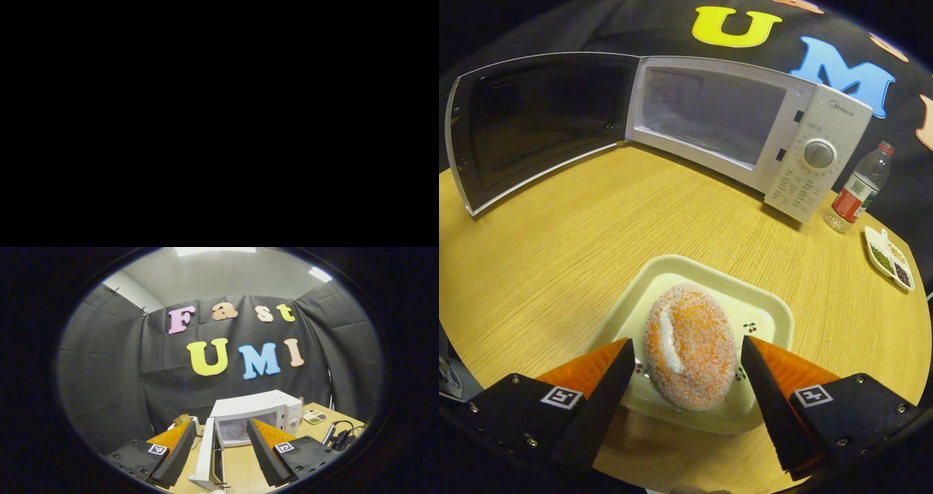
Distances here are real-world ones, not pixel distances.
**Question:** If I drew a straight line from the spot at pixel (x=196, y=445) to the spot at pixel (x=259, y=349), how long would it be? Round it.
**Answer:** 0.97 meters

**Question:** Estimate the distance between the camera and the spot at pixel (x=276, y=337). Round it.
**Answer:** 0.92 meters

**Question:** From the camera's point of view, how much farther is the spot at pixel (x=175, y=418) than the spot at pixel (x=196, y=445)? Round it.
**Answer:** 0.30 meters

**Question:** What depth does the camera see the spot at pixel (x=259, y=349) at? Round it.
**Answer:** 0.91 meters

